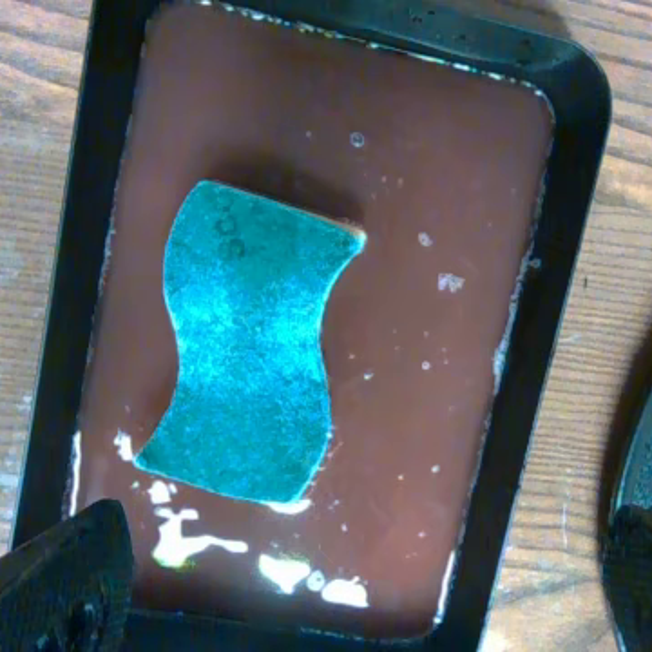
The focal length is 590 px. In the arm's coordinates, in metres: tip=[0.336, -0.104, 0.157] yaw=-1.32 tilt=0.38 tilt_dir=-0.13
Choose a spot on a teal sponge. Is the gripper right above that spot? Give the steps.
Teal sponge: pixel (247, 345)
Where the gripper would land: (314, 378)
Offset right in the picture ≈ -0.025 m
Offset up in the picture ≈ 0.014 m
Picture right, in the arm's axes = (cos(yaw), sin(yaw)) = (cos(-1.32), sin(-1.32)) = (0.248, -0.969)
Picture up, in the arm's axes = (-sin(yaw), cos(yaw)) = (0.969, 0.248)
Move = offset right · picture right + offset up · picture up = -0.025 · (0.248, -0.969) + 0.014 · (0.969, 0.248) = (0.007, 0.028) m
Target = tip + move = (0.336, -0.104) + (0.007, 0.028) = (0.343, -0.076) m
Distance to move = √(0.007² + 0.028²) = 0.029 m
Lined up (within 0.02 m)? 0.029 ≥ 0.02, so no
